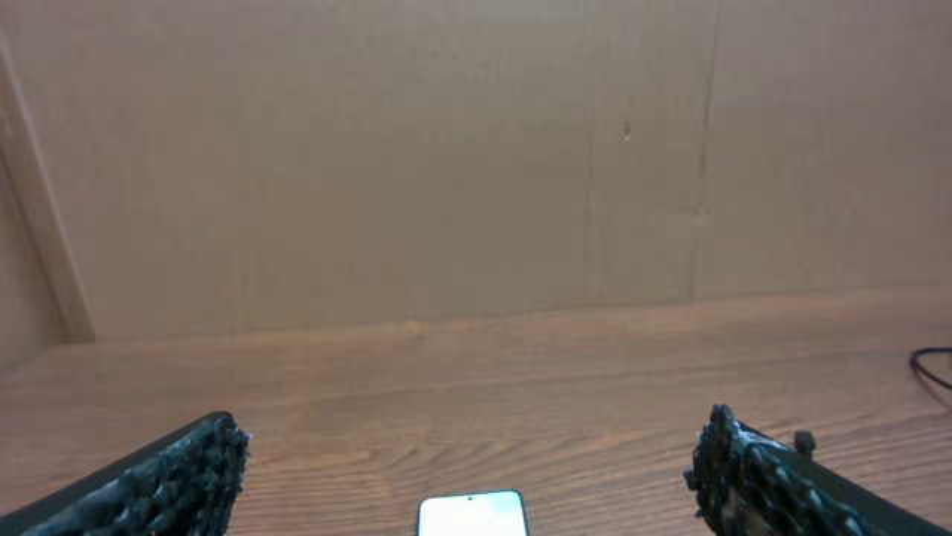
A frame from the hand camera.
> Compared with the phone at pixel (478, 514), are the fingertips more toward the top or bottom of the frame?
top
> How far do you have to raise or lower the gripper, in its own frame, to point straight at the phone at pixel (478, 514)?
23.1 cm down
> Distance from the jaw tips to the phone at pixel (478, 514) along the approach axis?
around 15.7 cm
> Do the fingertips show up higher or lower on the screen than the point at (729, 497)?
higher
